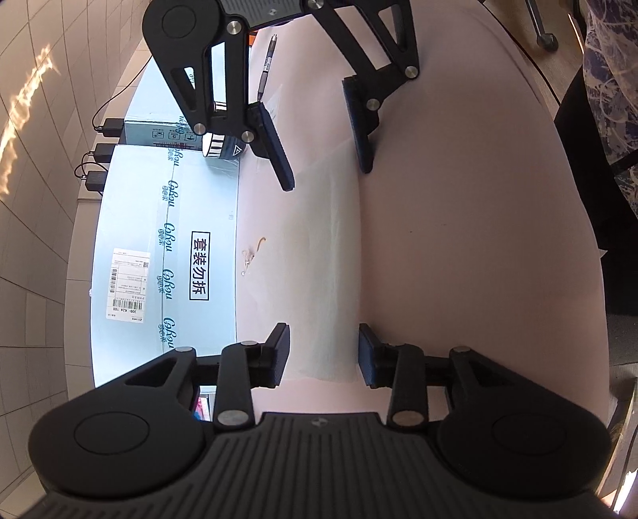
the spot at pixel [260, 49] z distance from camera: 555 millimetres.
the spot at pixel [225, 169] z distance from camera: 575 millimetres.
the spot at pixel [180, 153] z distance from camera: 537 millimetres.
the spot at pixel [366, 64] z distance from camera: 121 millimetres.
the spot at pixel [491, 383] z distance from camera: 74 millimetres.
